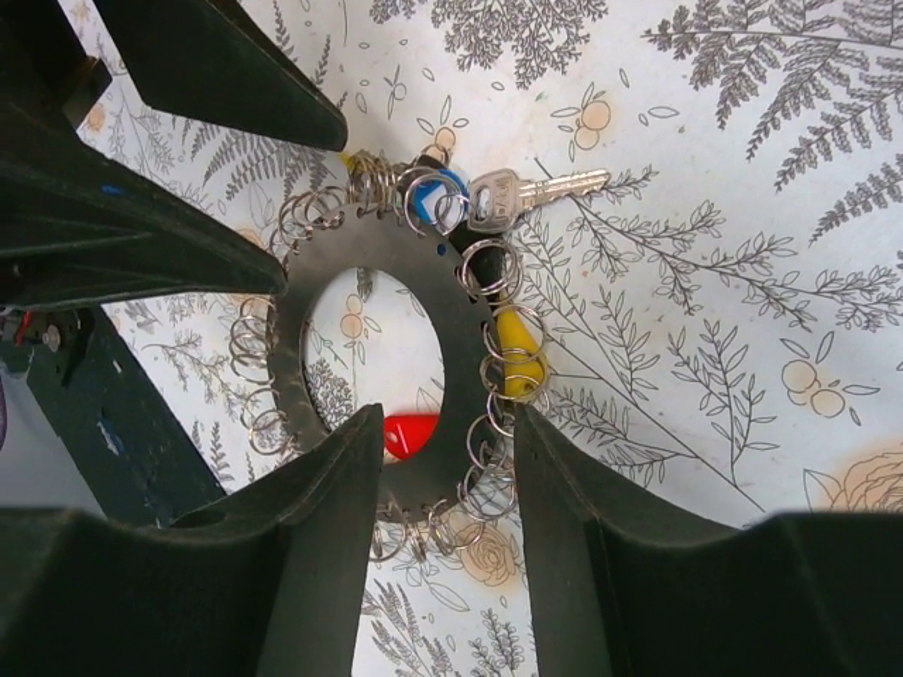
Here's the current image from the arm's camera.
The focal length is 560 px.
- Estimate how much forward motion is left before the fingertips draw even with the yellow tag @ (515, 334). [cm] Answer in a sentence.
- Along where the gripper points, the separation between its tips and the yellow tag @ (515, 334) is 5.3 centimeters.
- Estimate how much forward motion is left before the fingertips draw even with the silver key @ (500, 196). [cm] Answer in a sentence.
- Along where the gripper points, the separation between its tips and the silver key @ (500, 196) is 9.5 centimeters.
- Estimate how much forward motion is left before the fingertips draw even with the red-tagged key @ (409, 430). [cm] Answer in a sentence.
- Along where the gripper points, the separation between its tips and the red-tagged key @ (409, 430) is 4.1 centimeters.
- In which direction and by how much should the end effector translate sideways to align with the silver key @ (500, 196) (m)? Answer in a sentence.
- Lining my fingers up with the silver key @ (500, 196) takes a sideways move of 0.019 meters to the right.
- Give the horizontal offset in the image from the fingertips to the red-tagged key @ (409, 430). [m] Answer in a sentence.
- The side-to-side move that centers the gripper on the red-tagged key @ (409, 430) is 0.017 meters to the left.
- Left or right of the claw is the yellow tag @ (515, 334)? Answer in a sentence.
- Relative to the gripper, the yellow tag @ (515, 334) is on the right.
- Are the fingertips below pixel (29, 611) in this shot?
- No.
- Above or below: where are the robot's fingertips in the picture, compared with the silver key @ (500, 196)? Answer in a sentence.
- In the picture, the robot's fingertips are below the silver key @ (500, 196).
